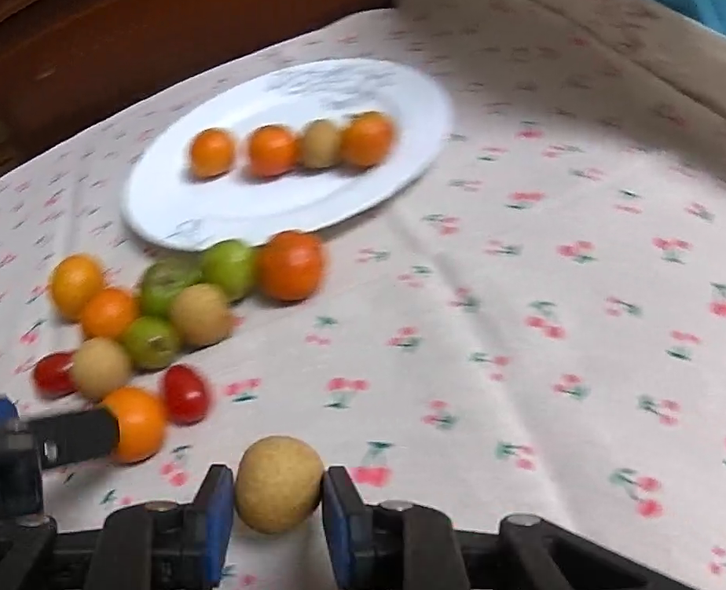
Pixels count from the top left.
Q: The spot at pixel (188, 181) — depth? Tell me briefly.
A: Maybe 13.9 inches.
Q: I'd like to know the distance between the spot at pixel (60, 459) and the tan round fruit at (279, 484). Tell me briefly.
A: Roughly 3.0 inches.
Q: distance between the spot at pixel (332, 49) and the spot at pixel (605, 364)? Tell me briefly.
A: Around 14.2 inches, point to point.
